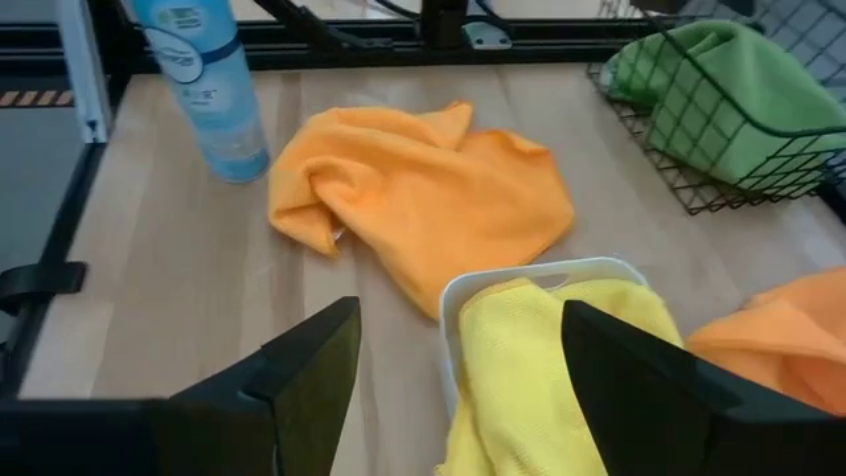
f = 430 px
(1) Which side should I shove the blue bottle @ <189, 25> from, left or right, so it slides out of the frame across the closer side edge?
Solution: right
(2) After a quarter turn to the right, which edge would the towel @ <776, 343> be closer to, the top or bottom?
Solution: bottom
